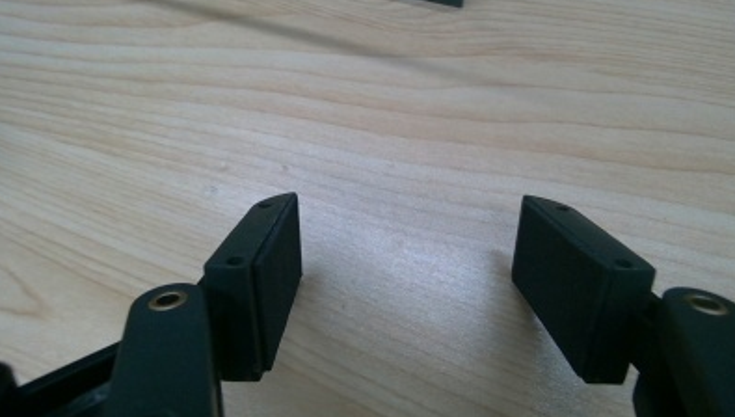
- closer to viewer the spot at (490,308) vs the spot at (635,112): the spot at (490,308)
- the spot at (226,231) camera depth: 11.8 centimetres
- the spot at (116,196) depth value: 12.6 centimetres
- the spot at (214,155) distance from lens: 13.2 centimetres
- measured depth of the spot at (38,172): 13.2 centimetres
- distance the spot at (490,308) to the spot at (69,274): 11.6 centimetres
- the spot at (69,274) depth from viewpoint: 11.3 centimetres
